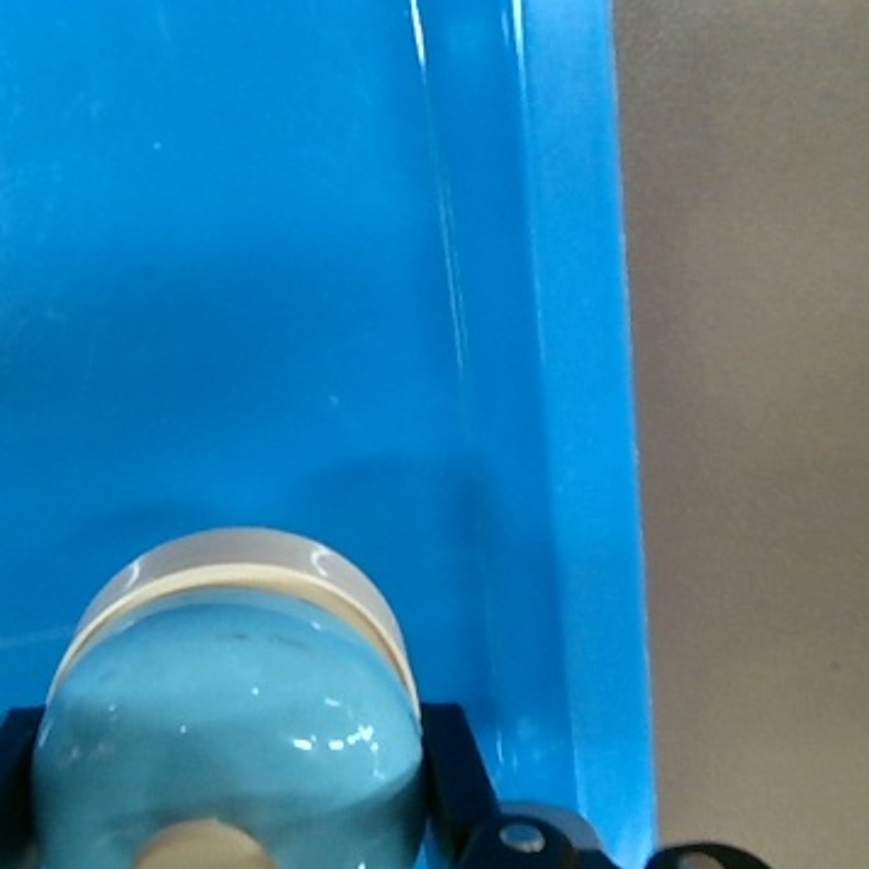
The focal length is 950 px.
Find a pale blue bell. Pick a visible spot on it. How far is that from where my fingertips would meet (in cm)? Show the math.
Where the fingertips would meet: pixel (233, 746), depth: about 16.4 cm
Pale blue bell: pixel (222, 743), depth: about 12.2 cm
Ahead = object depth - fingertip depth = 12.2 - 16.4 = -4.2 cm
Right of the fingertips: about 0.1 cm
Down from the fingertips: about -1.6 cm
Distance = sqrt(ahead^2 + right^2 + down^2) = sqrt((-4.2)^2 + 0.1^2 + (-1.6)^2) = 4.5 cm
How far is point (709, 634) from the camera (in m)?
0.196
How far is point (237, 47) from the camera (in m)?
0.162
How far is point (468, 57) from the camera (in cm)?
14.9
